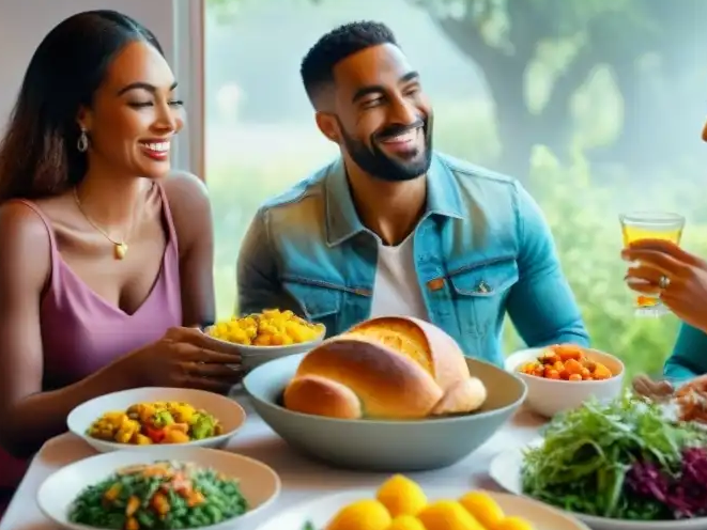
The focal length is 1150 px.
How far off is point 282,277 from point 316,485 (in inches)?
37.1

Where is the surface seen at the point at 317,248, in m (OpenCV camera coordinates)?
(-0.08, -0.04, 2.43)

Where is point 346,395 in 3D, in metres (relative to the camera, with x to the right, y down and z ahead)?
(-0.01, 0.17, 1.52)

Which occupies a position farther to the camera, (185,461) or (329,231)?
(329,231)

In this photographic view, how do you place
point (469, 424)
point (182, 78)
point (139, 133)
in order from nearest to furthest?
1. point (469, 424)
2. point (139, 133)
3. point (182, 78)

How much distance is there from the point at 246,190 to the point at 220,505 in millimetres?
2390

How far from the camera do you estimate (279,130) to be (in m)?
3.62

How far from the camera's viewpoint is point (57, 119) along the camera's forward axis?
7.49ft

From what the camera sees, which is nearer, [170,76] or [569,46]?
[170,76]

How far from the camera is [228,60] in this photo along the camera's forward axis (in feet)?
11.8

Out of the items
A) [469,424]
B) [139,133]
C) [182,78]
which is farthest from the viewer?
[182,78]

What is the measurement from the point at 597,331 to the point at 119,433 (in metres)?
2.31

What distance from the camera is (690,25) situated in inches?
141

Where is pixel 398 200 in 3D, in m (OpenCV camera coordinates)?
(0.10, -0.14, 2.45)

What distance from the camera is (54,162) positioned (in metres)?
2.28

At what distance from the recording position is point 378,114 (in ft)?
7.79

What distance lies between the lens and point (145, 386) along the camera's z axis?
191 cm

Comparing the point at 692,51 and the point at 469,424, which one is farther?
the point at 692,51

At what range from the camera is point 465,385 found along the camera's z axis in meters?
1.57

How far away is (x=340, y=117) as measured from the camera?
2.44 meters

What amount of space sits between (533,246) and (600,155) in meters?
1.24

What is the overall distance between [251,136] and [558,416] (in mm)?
2268

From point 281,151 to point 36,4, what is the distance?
2.78 ft
